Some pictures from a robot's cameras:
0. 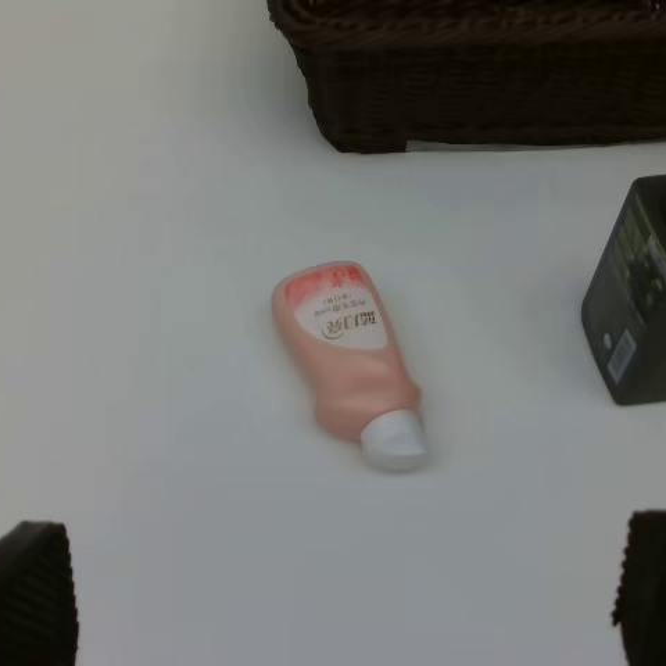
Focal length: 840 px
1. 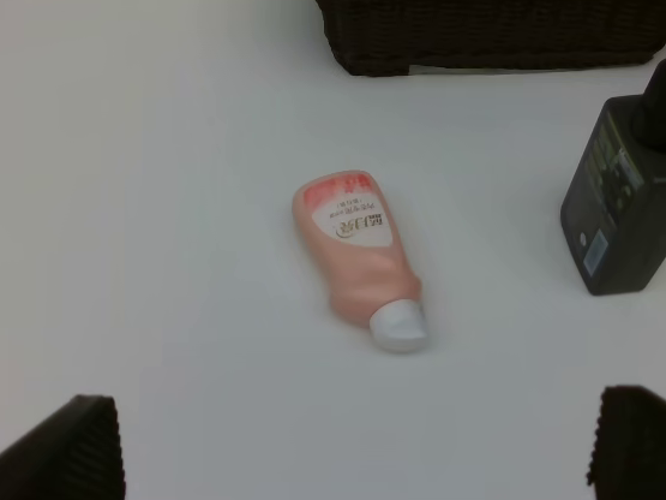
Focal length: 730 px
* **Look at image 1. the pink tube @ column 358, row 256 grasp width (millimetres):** 48
